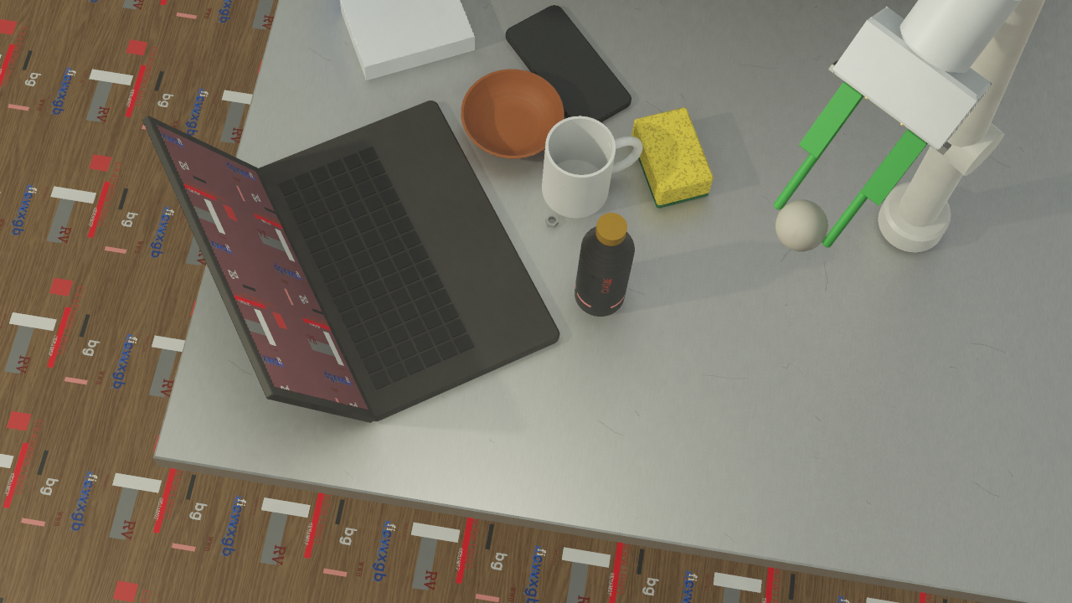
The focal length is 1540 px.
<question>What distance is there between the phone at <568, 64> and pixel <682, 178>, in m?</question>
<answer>0.20 meters</answer>
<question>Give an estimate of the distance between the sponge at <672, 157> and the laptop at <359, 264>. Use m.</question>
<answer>0.36 meters</answer>
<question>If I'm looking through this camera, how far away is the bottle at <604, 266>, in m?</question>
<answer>1.53 meters</answer>
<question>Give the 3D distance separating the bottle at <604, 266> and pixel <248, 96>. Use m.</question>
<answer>1.15 meters</answer>
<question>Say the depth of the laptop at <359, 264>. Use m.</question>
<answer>1.63 meters</answer>
